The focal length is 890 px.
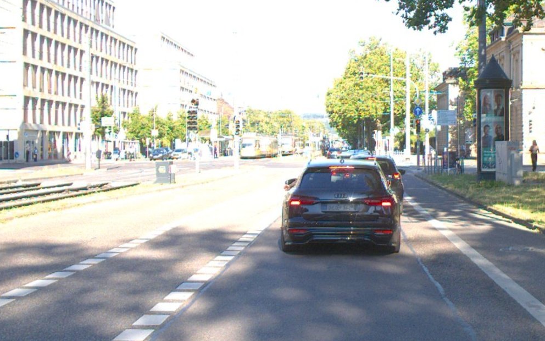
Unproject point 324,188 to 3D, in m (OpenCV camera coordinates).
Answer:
(0.78, 0.25, 13.33)

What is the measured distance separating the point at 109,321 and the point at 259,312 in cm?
143

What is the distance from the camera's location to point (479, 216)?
2182cm

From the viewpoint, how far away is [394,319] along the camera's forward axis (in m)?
8.29

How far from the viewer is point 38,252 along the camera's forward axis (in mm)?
13727

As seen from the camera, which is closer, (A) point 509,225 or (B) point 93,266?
(B) point 93,266

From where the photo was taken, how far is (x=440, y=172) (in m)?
46.0

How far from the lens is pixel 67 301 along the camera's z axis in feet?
31.1

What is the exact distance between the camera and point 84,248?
47.1 ft

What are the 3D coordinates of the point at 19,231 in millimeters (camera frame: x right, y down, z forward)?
(-4657, 1065, 17114)

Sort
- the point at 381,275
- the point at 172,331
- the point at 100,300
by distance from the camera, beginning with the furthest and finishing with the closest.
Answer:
the point at 381,275 > the point at 100,300 > the point at 172,331

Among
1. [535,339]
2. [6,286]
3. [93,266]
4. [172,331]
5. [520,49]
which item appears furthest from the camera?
[520,49]

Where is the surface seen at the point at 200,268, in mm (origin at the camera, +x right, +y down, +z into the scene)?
(-951, 1253, 12149)

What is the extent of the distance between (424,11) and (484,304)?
23.3m

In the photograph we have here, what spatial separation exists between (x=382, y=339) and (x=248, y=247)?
7.36 metres

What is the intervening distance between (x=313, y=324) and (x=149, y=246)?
278 inches

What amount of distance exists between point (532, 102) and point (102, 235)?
59504 millimetres

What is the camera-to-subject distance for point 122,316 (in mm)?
8568

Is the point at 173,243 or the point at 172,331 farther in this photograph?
the point at 173,243

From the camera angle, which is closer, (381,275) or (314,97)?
(381,275)

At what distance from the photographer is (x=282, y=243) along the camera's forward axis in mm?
13484

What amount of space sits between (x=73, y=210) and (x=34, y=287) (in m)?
12.8

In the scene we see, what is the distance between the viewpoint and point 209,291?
1008 cm
